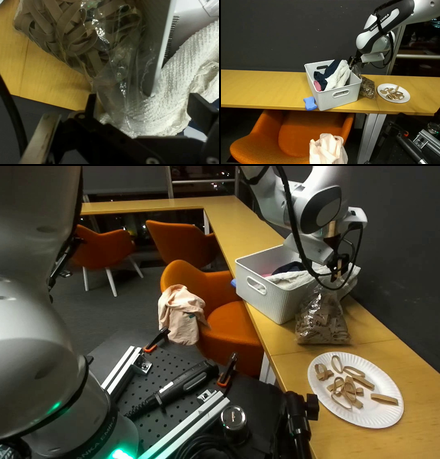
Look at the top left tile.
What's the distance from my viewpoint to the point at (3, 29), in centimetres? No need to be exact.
31 centimetres

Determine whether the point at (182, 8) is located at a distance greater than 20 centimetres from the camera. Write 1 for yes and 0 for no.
1

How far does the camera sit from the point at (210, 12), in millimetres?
277 millimetres

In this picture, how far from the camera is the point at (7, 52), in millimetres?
343 millimetres

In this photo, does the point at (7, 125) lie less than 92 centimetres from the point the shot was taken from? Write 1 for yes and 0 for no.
1

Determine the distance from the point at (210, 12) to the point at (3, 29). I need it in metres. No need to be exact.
0.37 metres

